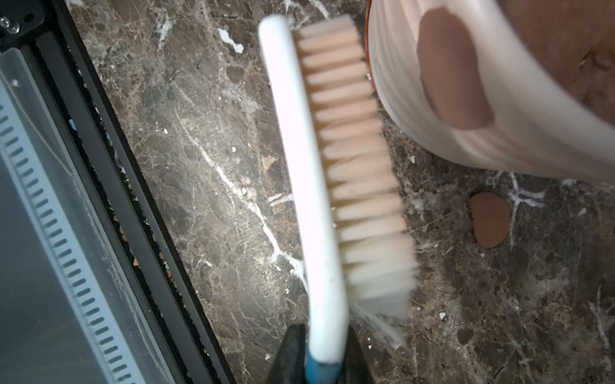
Prompt: Between the white brush located at 310,171 and the point at 235,343, how much farther out is the latter? Roughly is fine. Reply in plain English.
Response: by 221 millimetres

Prompt: Distance of the black frame rail located at 81,115 from the lens? Roughly is fine. Reply in plain English.
Response: I'd estimate 275 millimetres.

Prompt: What's nearer the camera in this picture, the point at 293,302 or the point at 316,376? Reply in plain English.
Response: I'd say the point at 316,376.

Prompt: distance from the black frame rail located at 81,115 to the white brush located at 310,171? Roughly is fine. Reply in plain English.
Response: Just about 321 millimetres.

Prompt: Let me know the depth of the point at 454,250. Roughly is fine. Reply in plain English.
Response: It's roughly 250 millimetres from the lens.

Prompt: Estimate how far the point at 454,250 lies from the point at 316,376 in the physical scene. Roughly is fine. Reply in plain English.
Response: About 235 millimetres, straight-line.

Prompt: Depth reading at the point at 156,52? Roughly is fine. Reply in plain English.
Response: It's 259 millimetres away.

